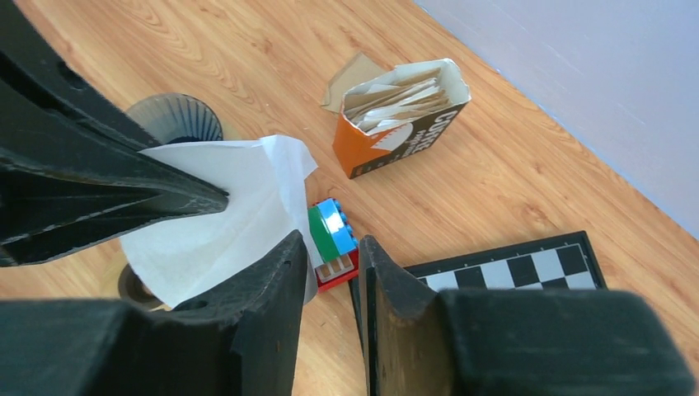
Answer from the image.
Looking at this photo, what's the depth of the dripper seen at (x=177, y=120)?
Answer: 33.5 cm
What's nearer the camera in this picture, pixel (x=547, y=107) or pixel (x=411, y=219)?
Answer: pixel (x=411, y=219)
Pixel (x=270, y=364) and pixel (x=365, y=168): which of them is farther from the lens?
Answer: pixel (x=365, y=168)
Depth reading at pixel (x=559, y=197)?
Answer: 51.4 cm
Quick one: depth of pixel (x=98, y=151)?
Answer: 10.8 cm
